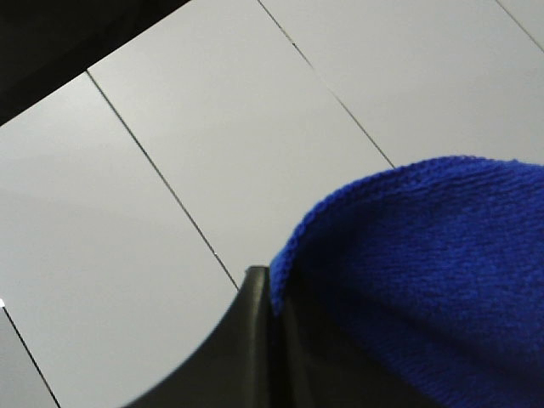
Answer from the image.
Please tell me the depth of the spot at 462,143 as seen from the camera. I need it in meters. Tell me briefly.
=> The distance from the camera to the spot at 462,143 is 0.837 m.
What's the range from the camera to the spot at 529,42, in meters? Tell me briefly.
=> From the viewpoint of this photo, the spot at 529,42 is 0.856 m away.
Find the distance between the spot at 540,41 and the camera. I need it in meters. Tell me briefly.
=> Measured from the camera, the spot at 540,41 is 0.853 m away.
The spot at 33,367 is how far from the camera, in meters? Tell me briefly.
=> In this image, the depth of the spot at 33,367 is roughly 0.816 m.
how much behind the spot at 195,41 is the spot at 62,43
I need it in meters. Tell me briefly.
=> With the spot at 195,41 set to zero depth, the spot at 62,43 sits at 0.959 m.
